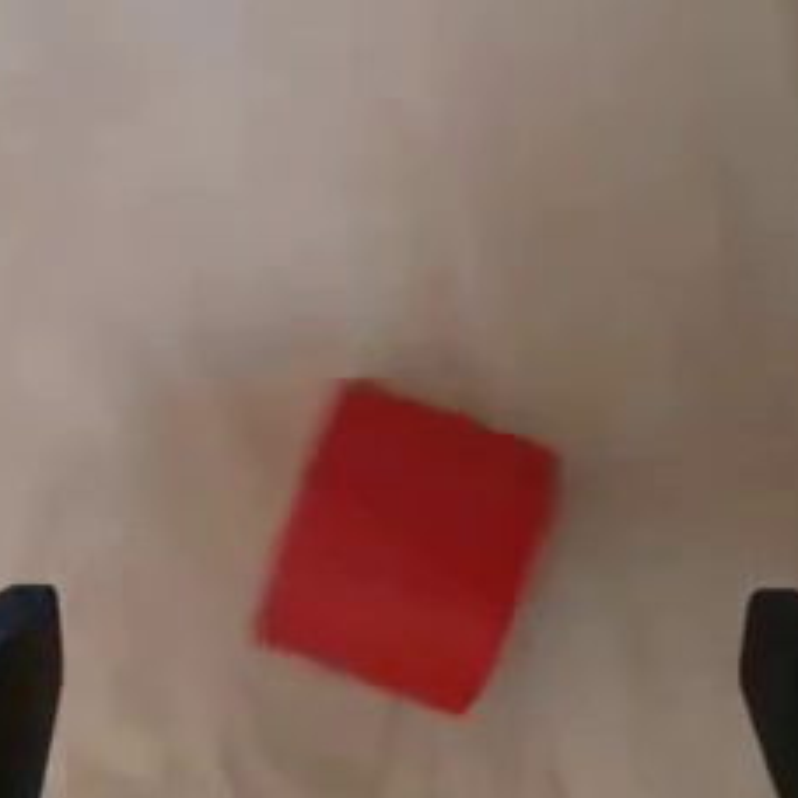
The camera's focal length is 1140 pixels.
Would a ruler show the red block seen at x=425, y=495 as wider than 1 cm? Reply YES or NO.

YES

